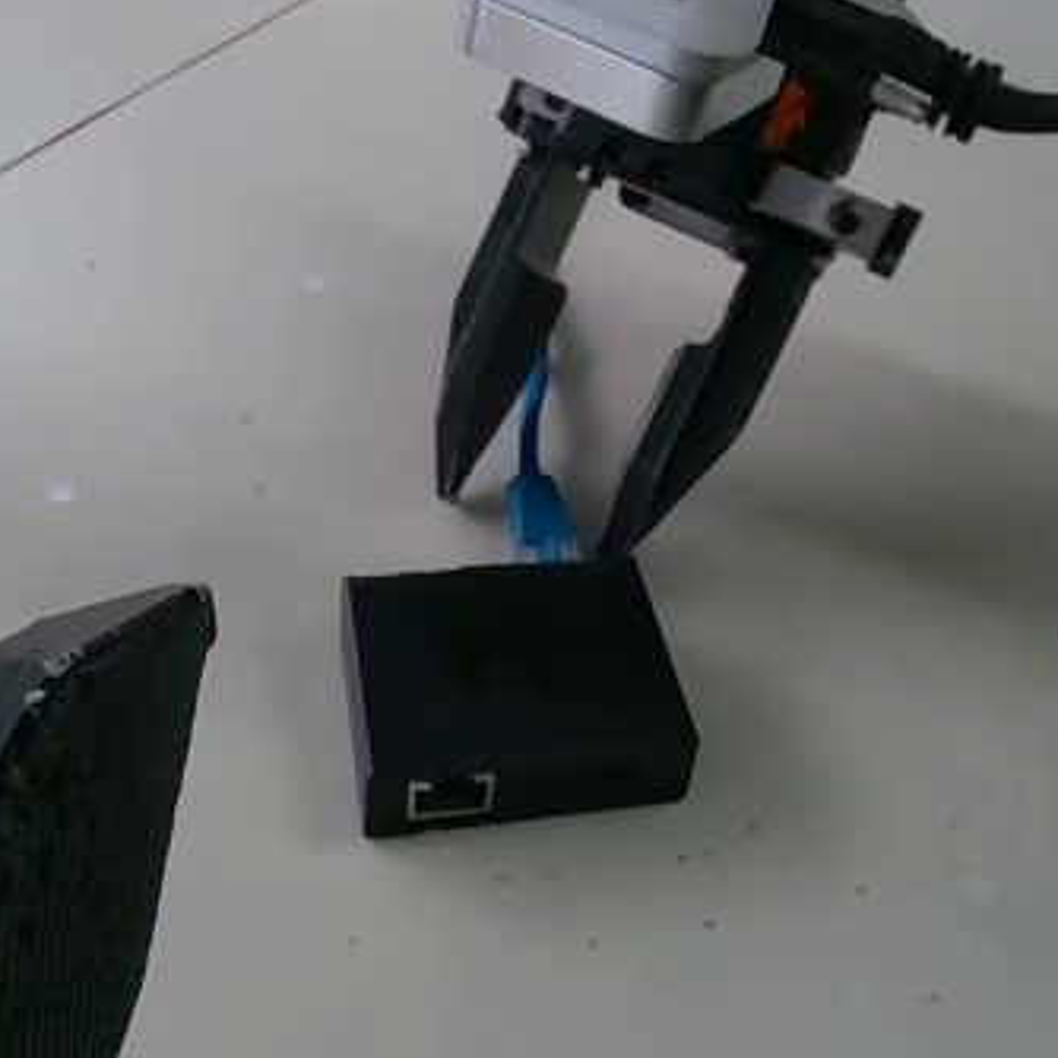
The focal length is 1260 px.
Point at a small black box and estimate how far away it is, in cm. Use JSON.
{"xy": [514, 692], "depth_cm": 20.9}
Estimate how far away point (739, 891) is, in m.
0.200
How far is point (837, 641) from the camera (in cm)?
24.2
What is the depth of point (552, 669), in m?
0.213
